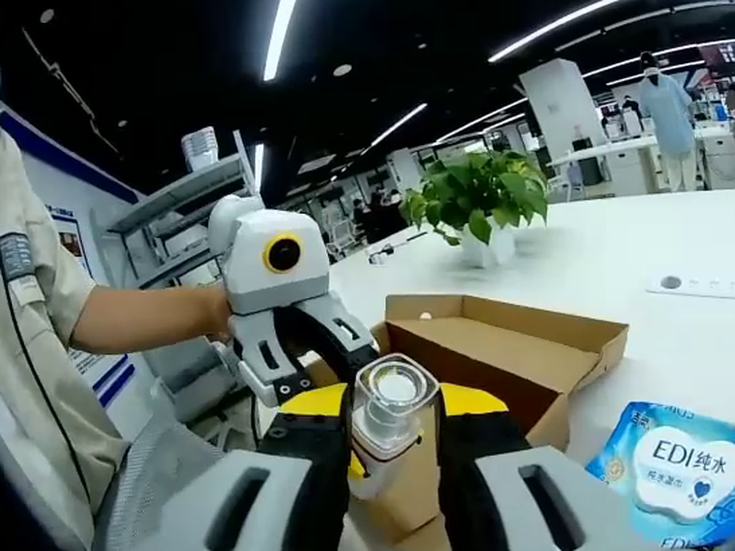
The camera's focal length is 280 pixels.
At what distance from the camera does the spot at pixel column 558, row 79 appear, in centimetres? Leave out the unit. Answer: 335.6
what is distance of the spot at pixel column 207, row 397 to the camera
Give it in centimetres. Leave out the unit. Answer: 143.8
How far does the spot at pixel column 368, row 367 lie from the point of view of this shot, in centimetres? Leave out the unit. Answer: 12.1
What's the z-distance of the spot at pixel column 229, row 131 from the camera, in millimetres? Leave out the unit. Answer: 3075
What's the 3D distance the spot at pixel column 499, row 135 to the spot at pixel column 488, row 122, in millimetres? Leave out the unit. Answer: 337
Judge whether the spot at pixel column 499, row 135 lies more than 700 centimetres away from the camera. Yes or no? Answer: No
